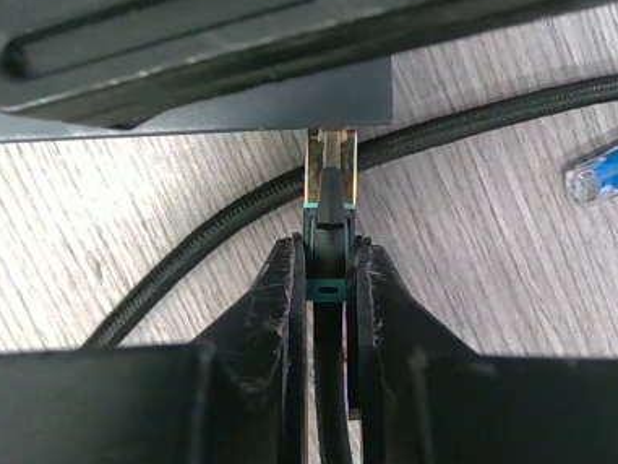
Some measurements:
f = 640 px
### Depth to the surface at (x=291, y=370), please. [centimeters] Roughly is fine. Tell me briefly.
Along the camera's viewing axis, the surface at (x=291, y=370) is 8cm out.

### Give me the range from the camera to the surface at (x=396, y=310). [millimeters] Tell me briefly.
The distance from the camera to the surface at (x=396, y=310) is 98mm.

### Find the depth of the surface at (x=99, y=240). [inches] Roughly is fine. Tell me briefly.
The surface at (x=99, y=240) has a depth from the camera of 6in.

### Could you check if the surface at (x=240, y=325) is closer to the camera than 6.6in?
yes

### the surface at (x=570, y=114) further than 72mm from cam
yes

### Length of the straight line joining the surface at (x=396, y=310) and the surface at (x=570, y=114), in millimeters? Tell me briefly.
Between the surface at (x=396, y=310) and the surface at (x=570, y=114), the distance is 97mm.

